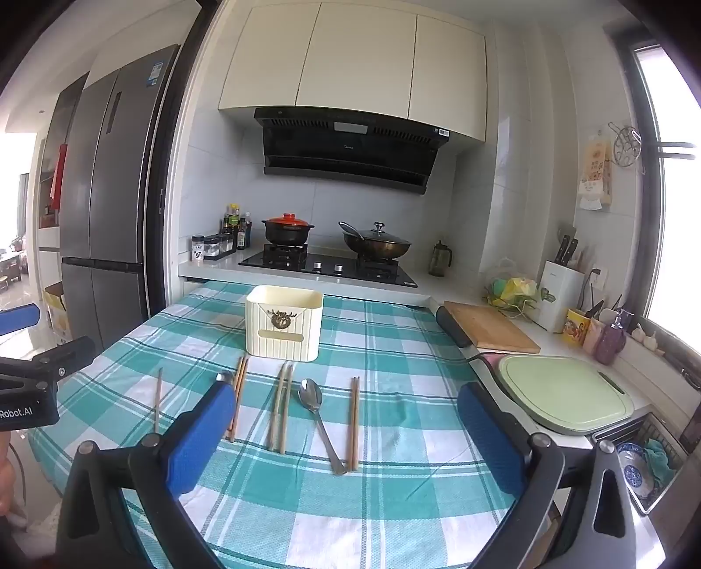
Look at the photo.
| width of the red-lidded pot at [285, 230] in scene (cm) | 20.3 |
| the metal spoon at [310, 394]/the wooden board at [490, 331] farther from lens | wooden board |
